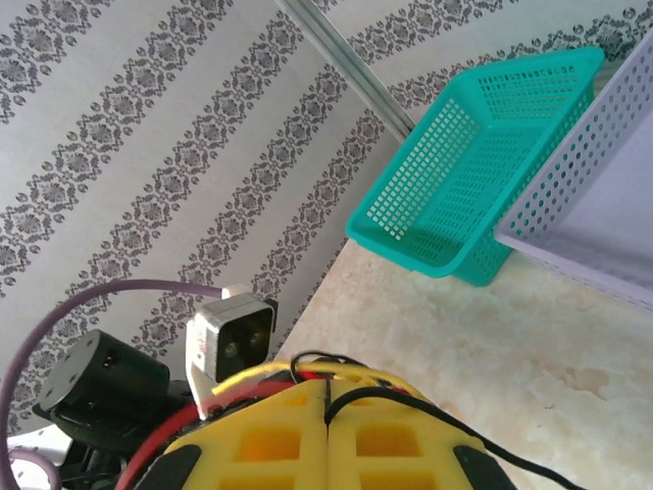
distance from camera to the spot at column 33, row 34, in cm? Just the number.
58.5
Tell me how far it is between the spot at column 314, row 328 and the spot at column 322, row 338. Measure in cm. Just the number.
4.0
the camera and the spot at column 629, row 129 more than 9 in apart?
Yep.
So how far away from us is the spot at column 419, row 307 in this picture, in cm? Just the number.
60.1
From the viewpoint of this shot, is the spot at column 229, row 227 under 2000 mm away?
Yep.
